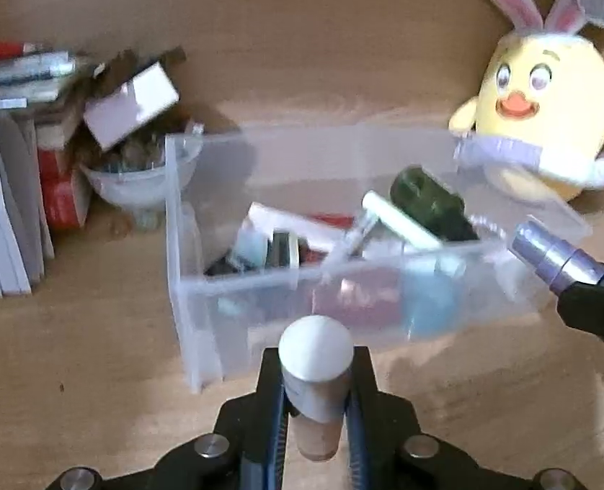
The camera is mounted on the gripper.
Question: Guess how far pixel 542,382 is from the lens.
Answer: about 9.3 in

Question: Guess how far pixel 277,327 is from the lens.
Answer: about 8.5 in

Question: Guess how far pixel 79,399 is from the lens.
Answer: about 8.4 in

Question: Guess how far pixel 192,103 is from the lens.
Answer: about 15.6 in

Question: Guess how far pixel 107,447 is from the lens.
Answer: about 7.6 in

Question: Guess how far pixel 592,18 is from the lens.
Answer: about 13.2 in

